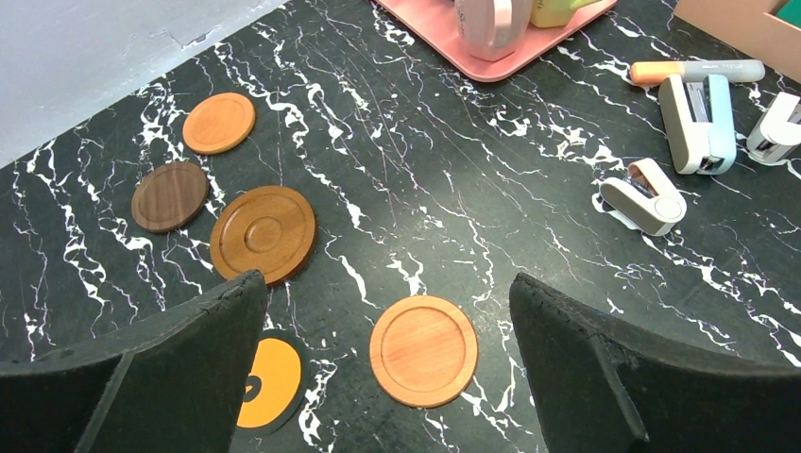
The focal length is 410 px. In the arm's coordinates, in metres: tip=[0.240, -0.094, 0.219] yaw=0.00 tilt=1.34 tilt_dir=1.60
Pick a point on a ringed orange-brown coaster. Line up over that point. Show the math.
Ringed orange-brown coaster: pixel (424, 342)
Where the gripper would land: (424, 363)
Gap right in the picture ≈ 0.001 m
Gap up in the picture ≈ 0.016 m
Picture right, in the arm's axes = (cos(yaw), sin(yaw)) = (cos(0.00), sin(0.00)) = (1.000, 0.000)
Picture up, in the arm's axes = (-sin(yaw), cos(yaw)) = (0.000, 1.000)
Move = gap right × picture right + gap up × picture up = 0.001 × (1.000, 0.000) + 0.016 × (0.000, 1.000) = (0.001, 0.016) m
Goal = tip + move = (0.240, -0.094) + (0.001, 0.016) = (0.241, -0.078) m
Distance to move = √(0.001² + 0.016²) = 0.016 m
Lined up before the move (within 0.02 m)? 0.016 < 0.02, so yes
